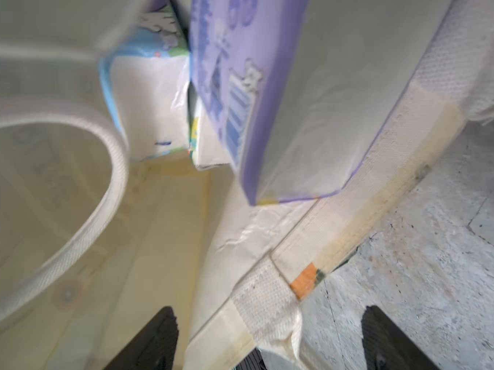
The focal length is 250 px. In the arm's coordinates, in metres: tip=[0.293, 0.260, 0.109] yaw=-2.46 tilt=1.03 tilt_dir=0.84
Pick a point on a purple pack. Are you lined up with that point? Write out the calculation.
Purple pack: at (285, 78)
Where the gripper would land, going straight down: (428, 216)
Gap right in the picture ≈ -0.021 m
Gap up in the picture ≈ 0.077 m
Picture right, in the arm's axes = (cos(yaw), sin(yaw)) = (cos(-2.46), sin(-2.46)) = (-0.777, -0.630)
Picture up, in the arm's axes = (-sin(yaw), cos(yaw)) = (0.630, -0.777)
Move = gap right · picture right + gap up · picture up = -0.021 · (-0.777, -0.630) + 0.077 · (0.630, -0.777) = (0.065, -0.047) m
Target = tip + move = (0.293, 0.260) + (0.065, -0.047) = (0.358, 0.213) m
Distance to move = √(0.065² + (-0.047)²) = 0.080 m
Lined up (within 0.02 m)? 0.080 ≥ 0.02, so no
